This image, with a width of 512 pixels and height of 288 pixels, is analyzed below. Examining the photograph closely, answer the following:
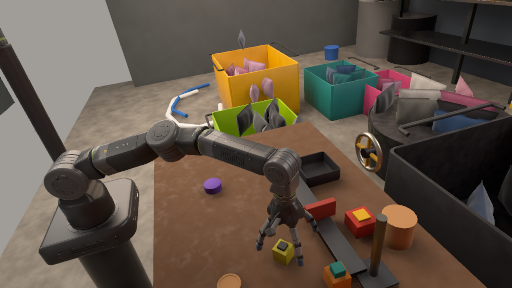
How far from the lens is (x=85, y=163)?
0.85m

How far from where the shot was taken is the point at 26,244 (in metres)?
2.08

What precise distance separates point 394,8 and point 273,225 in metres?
4.71

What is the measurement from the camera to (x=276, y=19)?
5.00 meters

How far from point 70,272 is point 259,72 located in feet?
7.46

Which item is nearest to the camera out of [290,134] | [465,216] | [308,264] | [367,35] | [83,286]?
[308,264]

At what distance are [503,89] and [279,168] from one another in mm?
3895

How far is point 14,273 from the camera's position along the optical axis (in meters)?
1.87

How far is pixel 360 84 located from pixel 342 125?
45.5 centimetres

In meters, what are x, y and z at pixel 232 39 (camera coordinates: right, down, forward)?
(-0.396, -1.761, 4.951)

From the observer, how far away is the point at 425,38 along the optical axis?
3733 mm

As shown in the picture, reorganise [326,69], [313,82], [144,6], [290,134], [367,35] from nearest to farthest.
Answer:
[290,134] → [313,82] → [326,69] → [144,6] → [367,35]

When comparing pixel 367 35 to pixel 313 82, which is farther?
pixel 367 35

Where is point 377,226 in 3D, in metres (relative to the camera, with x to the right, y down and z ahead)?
(0.278, 0.189, 0.671)

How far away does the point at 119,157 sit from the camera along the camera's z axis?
84.6cm

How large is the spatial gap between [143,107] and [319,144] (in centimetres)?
332.5

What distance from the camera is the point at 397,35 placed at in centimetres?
401.0

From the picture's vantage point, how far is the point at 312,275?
0.79 m

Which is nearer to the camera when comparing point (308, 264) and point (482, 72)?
point (308, 264)

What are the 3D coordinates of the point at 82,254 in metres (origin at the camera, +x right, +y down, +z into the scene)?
(-0.550, 0.350, 0.931)

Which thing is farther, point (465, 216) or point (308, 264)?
point (465, 216)

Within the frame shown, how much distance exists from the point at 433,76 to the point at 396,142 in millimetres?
2524

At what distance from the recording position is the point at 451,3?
382.6cm
